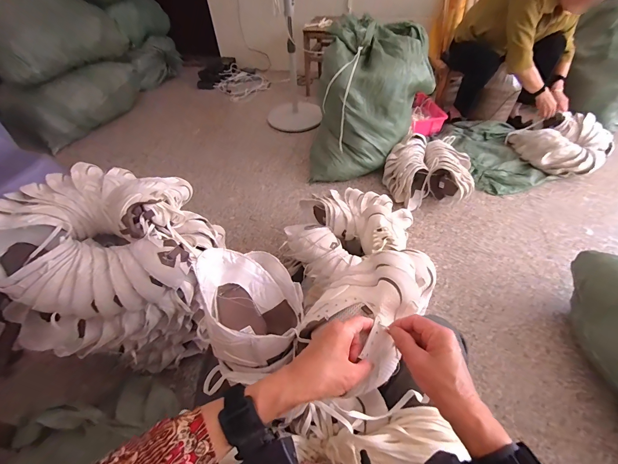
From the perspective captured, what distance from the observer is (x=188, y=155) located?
161.6cm

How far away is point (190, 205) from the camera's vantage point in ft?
4.33

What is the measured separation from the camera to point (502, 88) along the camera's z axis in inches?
58.78

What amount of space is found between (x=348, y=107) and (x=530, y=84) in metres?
0.93

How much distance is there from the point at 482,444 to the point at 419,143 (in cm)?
133.3

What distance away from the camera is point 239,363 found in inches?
16.03

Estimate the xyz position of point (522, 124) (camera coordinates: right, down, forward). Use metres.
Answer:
(1.268, -0.637, 1.730)

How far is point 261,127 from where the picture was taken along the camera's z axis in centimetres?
183.0

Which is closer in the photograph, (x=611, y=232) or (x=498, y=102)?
(x=611, y=232)

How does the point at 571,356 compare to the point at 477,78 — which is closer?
the point at 571,356

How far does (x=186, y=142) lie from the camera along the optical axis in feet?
5.53

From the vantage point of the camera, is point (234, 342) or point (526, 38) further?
point (526, 38)

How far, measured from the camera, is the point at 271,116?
1.87 meters

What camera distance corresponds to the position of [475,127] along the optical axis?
161.8 centimetres

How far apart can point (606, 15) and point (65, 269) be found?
251.4 centimetres

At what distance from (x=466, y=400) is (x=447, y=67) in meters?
1.89

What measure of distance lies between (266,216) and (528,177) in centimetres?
128.0

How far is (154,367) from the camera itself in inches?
33.89

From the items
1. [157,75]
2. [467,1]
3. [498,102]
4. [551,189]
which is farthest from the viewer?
[157,75]

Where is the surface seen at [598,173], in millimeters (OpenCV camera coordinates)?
(1435, -291, 1443)

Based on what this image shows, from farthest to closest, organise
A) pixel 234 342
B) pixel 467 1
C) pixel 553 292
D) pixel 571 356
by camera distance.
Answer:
1. pixel 467 1
2. pixel 553 292
3. pixel 571 356
4. pixel 234 342

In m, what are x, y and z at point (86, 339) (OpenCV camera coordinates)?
(-0.475, 0.229, 0.621)

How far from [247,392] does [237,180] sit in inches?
51.16
